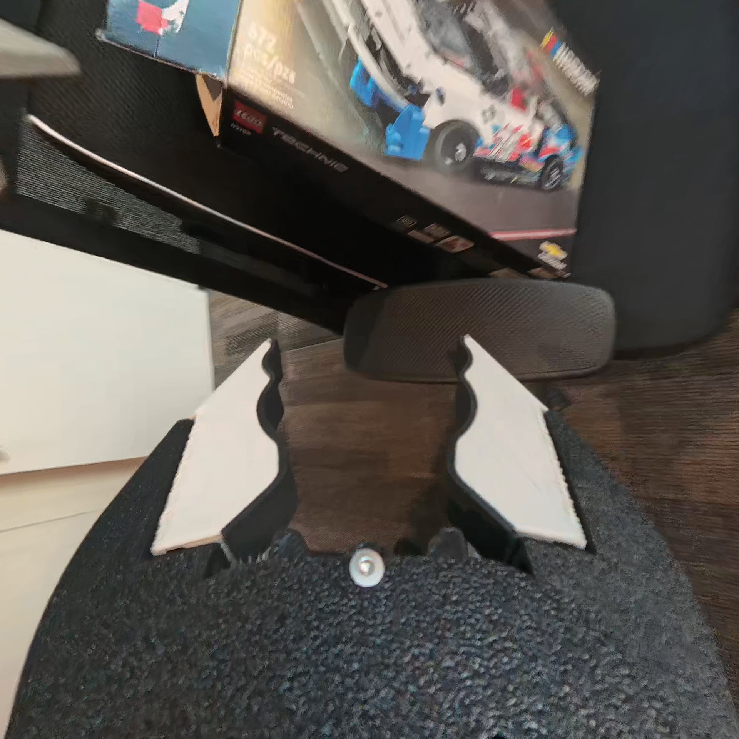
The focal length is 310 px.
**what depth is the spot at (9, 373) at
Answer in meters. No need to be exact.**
Estimated at 1.10 meters.

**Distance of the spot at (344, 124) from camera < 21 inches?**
Yes.

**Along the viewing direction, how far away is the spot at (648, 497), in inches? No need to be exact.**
26 inches or so.

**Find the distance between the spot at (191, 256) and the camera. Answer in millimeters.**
Roughly 335 millimeters.

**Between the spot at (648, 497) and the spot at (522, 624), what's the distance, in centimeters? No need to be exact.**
My estimate is 89 centimeters.

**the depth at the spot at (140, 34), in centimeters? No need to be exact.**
Its depth is about 18 centimeters.

